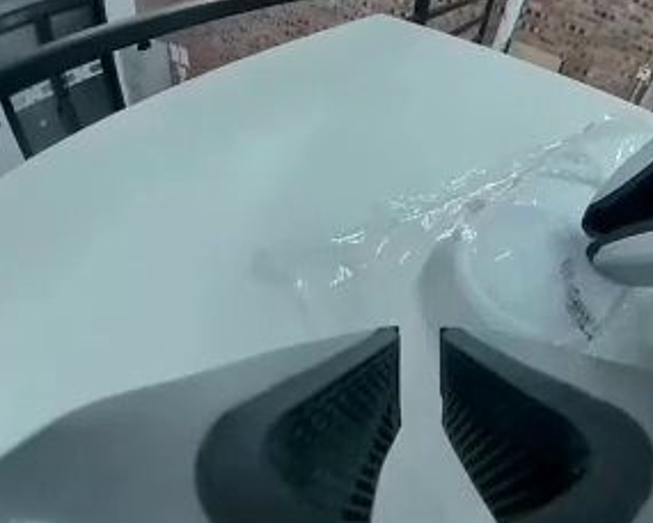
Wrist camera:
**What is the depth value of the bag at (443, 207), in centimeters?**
Around 21.3 cm

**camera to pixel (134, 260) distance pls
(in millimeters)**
Around 180 mm

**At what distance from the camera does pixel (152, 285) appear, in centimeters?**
Around 17.3 cm

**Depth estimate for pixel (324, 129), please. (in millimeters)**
Around 255 mm

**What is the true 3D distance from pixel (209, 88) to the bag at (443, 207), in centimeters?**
Around 22.2 cm

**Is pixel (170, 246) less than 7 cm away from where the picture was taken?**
No

